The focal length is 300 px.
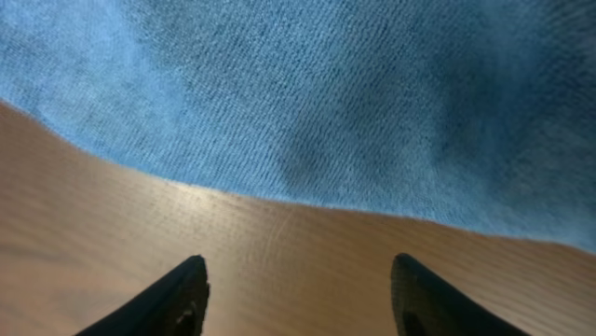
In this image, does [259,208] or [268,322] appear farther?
[268,322]

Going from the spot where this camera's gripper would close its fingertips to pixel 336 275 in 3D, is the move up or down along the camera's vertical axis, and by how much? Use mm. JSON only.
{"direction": "down", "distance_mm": 23}

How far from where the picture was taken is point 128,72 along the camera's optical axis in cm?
12.7

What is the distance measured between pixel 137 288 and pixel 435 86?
19.4 centimetres

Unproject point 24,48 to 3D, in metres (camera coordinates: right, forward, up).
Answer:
(-0.118, 0.130, 0.052)

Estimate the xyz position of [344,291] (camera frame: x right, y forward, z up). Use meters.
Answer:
(0.027, 0.164, -0.068)

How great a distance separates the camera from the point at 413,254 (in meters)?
0.150

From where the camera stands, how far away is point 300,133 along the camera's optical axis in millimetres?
123

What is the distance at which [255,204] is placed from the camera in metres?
0.149

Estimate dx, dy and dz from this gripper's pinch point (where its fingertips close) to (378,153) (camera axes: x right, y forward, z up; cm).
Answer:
(3.4, 2.7, 4.0)

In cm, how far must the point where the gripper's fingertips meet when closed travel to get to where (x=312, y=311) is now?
9.1

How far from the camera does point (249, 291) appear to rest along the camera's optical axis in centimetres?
17.2

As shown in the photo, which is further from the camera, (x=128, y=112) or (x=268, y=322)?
(x=268, y=322)

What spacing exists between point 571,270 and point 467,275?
46 mm

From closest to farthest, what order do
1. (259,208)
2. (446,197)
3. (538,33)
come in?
(538,33) < (446,197) < (259,208)

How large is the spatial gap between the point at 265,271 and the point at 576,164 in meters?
0.142

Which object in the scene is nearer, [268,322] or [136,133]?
[136,133]

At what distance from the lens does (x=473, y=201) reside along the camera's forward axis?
120 millimetres

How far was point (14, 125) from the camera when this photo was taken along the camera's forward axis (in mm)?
147

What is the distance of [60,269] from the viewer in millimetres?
183

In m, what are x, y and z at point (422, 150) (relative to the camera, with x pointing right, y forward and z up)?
(0.050, 0.119, 0.006)

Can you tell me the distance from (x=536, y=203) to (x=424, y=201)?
0.129 feet

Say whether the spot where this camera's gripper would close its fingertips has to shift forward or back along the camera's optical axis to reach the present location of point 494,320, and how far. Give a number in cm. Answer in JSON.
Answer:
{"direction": "back", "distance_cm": 3.7}

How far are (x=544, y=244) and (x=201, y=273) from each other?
15.2cm

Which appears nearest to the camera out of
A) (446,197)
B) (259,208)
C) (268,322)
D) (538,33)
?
(538,33)

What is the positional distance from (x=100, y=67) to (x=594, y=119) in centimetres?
18.9

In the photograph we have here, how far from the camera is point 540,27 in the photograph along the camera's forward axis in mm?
98
